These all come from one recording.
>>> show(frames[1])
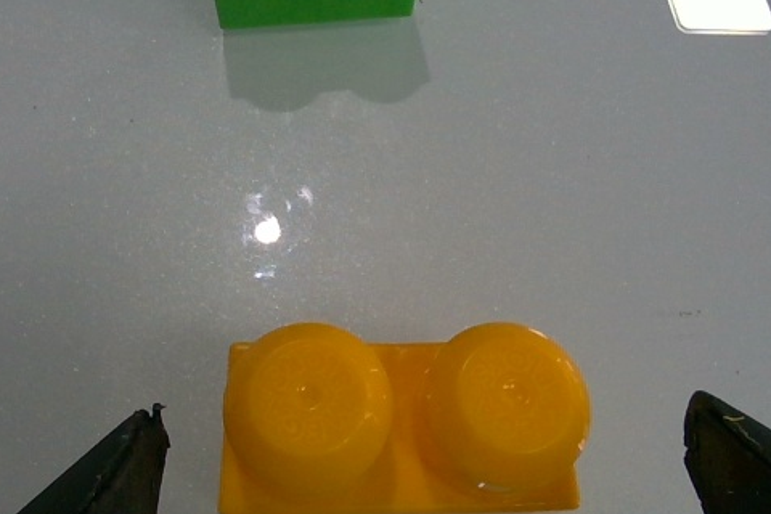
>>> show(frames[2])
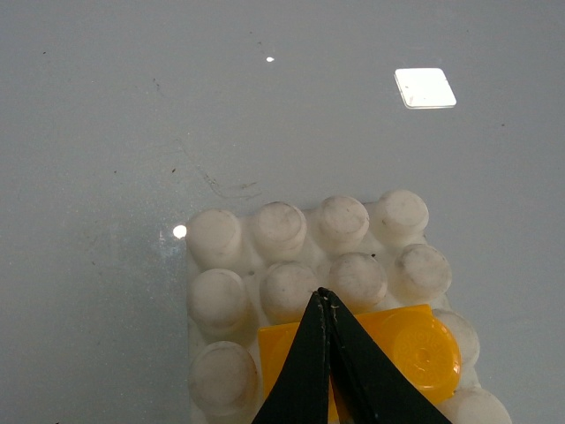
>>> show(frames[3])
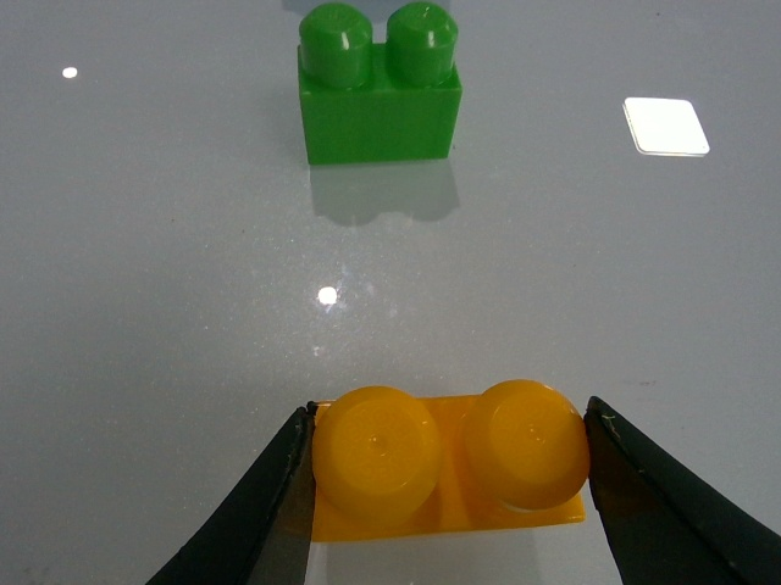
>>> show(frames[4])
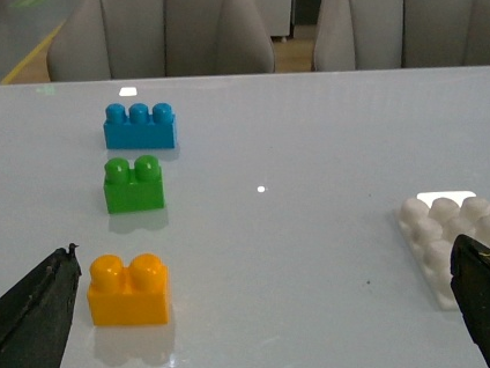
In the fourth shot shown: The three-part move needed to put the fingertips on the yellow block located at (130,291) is 2.8 in left, 8.5 in down and 7.2 in forward.
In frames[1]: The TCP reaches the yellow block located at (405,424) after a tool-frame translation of 0.0 in right, 0.3 in down and 0.1 in forward.
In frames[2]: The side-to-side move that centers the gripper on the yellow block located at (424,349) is 1.2 in right.
